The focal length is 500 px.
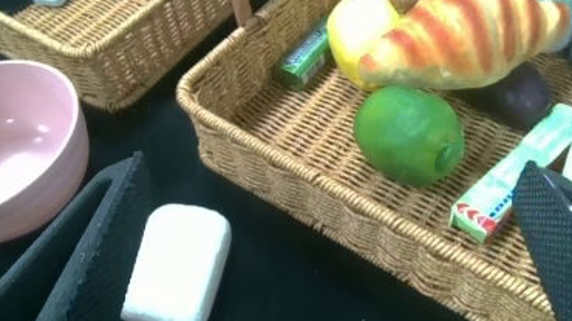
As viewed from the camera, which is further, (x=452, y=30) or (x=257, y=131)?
(x=257, y=131)

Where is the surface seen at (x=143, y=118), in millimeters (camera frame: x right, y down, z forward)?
(-124, -36, 444)

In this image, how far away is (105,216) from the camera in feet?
0.346

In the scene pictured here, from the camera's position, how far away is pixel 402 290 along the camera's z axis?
0.326 meters

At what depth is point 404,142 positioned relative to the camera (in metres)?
0.320

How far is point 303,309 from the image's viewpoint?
324 millimetres

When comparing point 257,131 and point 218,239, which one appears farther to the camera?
point 257,131

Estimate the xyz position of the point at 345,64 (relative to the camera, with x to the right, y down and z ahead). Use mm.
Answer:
(48, -77, 410)

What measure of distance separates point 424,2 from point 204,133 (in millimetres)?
180

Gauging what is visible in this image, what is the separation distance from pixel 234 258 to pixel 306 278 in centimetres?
5.4

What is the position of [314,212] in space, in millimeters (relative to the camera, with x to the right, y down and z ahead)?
(20, 36, 347)

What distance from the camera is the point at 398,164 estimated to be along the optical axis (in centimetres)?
32.7

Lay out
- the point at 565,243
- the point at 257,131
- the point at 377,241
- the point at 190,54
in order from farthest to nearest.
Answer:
1. the point at 190,54
2. the point at 257,131
3. the point at 377,241
4. the point at 565,243

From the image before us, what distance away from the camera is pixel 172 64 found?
47.9cm

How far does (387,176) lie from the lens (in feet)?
1.139

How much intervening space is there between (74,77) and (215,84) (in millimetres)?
140

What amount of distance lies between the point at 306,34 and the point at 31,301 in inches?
15.42

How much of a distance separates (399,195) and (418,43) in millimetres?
106

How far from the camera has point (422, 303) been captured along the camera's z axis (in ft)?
1.047

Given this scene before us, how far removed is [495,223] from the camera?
0.318 m

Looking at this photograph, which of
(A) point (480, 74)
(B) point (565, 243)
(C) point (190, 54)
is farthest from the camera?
(C) point (190, 54)

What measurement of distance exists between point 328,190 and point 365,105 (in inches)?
3.06

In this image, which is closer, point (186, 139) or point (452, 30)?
point (452, 30)
